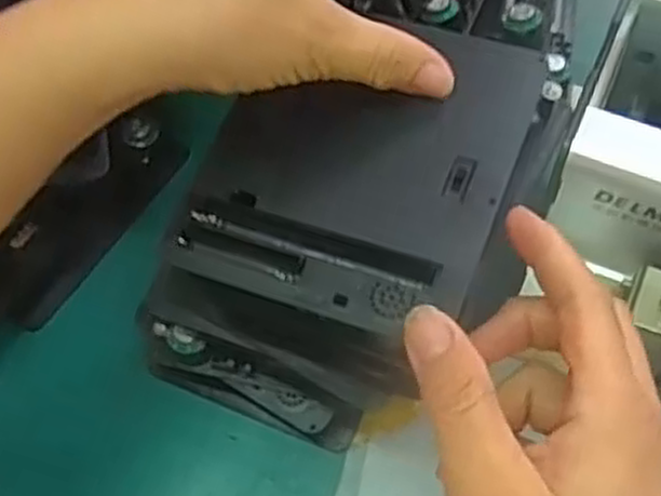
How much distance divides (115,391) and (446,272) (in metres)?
0.216

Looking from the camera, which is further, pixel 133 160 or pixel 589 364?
pixel 133 160

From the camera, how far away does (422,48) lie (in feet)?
1.036

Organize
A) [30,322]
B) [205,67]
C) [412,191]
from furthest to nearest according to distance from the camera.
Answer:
[30,322] > [412,191] > [205,67]

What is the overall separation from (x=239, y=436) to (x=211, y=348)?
52mm

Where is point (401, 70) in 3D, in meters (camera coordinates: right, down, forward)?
(0.026, -0.065, 0.314)

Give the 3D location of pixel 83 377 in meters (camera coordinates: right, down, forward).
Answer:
(-0.126, 0.066, 0.439)

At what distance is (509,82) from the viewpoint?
1.079ft

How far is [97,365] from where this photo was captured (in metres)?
0.441

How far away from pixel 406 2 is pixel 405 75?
0.140 meters

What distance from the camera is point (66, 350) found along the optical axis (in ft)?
1.454

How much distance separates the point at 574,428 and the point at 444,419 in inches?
1.50

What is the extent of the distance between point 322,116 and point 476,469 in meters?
0.158

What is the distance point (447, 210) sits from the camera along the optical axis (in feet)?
1.000

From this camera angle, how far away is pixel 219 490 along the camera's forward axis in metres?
0.407

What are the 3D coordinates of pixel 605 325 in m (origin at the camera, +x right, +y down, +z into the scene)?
(0.085, 0.024, 0.262)

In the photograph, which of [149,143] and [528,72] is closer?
[528,72]

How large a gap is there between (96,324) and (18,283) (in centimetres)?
4.4

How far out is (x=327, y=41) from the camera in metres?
0.296

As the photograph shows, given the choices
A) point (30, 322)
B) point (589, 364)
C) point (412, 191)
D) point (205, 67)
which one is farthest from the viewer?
point (30, 322)

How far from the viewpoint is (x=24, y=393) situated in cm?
43.2

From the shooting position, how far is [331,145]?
33.2cm

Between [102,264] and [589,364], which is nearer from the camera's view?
[589,364]
